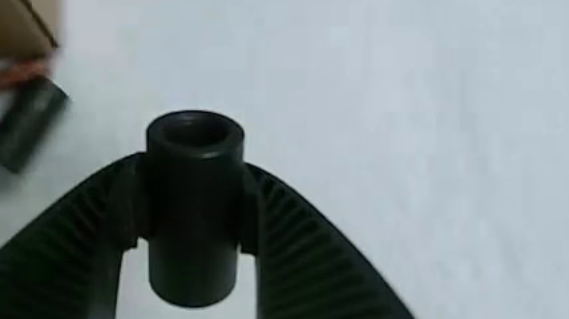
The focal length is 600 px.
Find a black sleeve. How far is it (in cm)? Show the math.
Position in the image: (193, 237)
Edge pixels: (200, 110), (200, 307)
Span in pixels = 307 - 110 = 197 px
Real span: about 4.5 cm
Distance from the camera = focal length * real span / span in pixels = 600 * 4.5 / 197 = 13.7 cm
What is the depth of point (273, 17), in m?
0.249
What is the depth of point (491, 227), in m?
0.211
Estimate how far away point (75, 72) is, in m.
0.246
